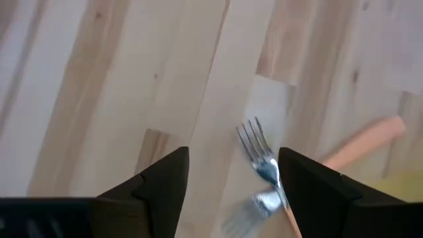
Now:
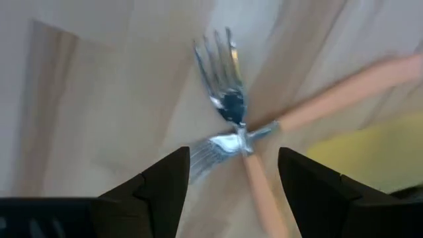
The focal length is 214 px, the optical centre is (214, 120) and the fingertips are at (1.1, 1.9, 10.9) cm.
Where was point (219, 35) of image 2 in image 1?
[251, 122]
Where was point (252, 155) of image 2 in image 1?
[288, 206]
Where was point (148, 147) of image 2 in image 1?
[208, 208]
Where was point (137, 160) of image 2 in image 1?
[201, 221]
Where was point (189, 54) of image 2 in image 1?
[234, 136]
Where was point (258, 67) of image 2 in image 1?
[280, 138]
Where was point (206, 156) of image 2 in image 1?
[252, 211]
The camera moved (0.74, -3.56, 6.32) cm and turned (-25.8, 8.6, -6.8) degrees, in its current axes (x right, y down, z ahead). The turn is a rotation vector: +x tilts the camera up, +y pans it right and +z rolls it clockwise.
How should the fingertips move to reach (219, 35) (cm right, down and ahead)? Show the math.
Same point in image 1: (251, 122)
Lens distortion: small
With the camera's turn undone = (251, 122) rotated by (25.8, -8.6, 6.8) degrees = (226, 23)
Disparity in y = 23 − 35 = -12 px
Pixels from centre = 23 − 120 = -97 px
Depth = (focal length × move down − pixels from centre × move ahead) ÷ disparity = (214 × (-3.56) − (-97) × 6.32) ÷ (-12) = (-761.84 − (-613.04)) ÷ (-12) = -148.8 ÷ (-12) = 12.4 cm
Right of the camera = (x − centre x) × depth ÷ focal length = (219 − 214) × 12.4 ÷ 214 = 0.3 cm
Down from the camera = (y − centre y) × depth ÷ focal length = (35 − 120) × 12.4 ÷ 214 = -4.9 cm
From the fingertips = (right, down, depth) − fingertips = (0.3, -4.9, 12.4) − (1.1, 1.9, 10.9) = (-0.8, -6.8, 1.5) cm
Between the fingers? no
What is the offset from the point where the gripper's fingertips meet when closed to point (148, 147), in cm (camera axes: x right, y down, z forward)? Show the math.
Same point in image 1: (208, 208)
Lens distortion: small
With the camera's turn undone = (208, 208) rotated by (25.8, -8.6, 6.8) degrees = (172, 105)
Disparity in y = 105 − 147 = -42 px
Pixels from centre = 105 − 120 = -15 px
Depth = (focal length × move down − pixels from centre × move ahead) ÷ disparity = (214 × (-3.56) − (-15) × 6.32) ÷ (-42) = (-761.84 − (-94.8)) ÷ (-42) = -667.04 ÷ (-42) = 15.9 cm
Right of the camera = (x − centre x) × depth ÷ focal length = (148 − 214) × 15.9 ÷ 214 = -4.9 cm
Down from the camera = (y − centre y) × depth ÷ focal length = (147 − 120) × 15.9 ÷ 214 = 2.0 cm
From the fingertips = (right, down, depth) − fingertips = (-4.9, 2.0, 15.9) − (1.1, 1.9, 10.9) = (-6.0, 0.1, 5.0) cm
Between the fingers? no
